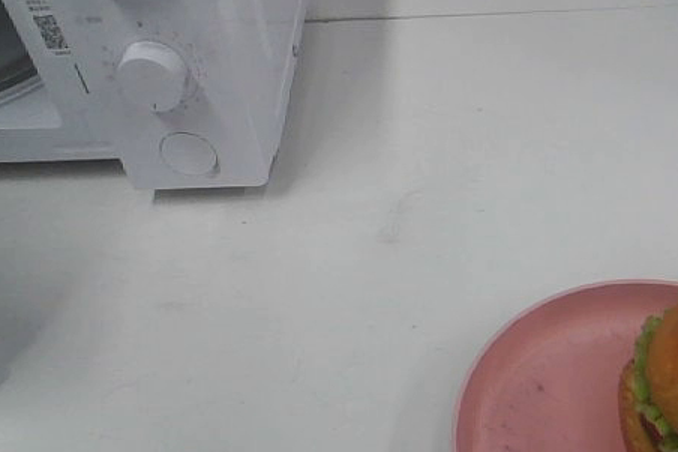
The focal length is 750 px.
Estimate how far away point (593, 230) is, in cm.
49.8
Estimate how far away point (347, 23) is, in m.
0.68
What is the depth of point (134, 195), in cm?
53.7
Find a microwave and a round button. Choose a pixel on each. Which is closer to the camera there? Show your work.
Microwave: at (164, 80), depth ≈ 43.4 cm
Round button: at (186, 152), depth ≈ 49.2 cm
Compare the depths: 43.4 < 49.2
Closer: microwave
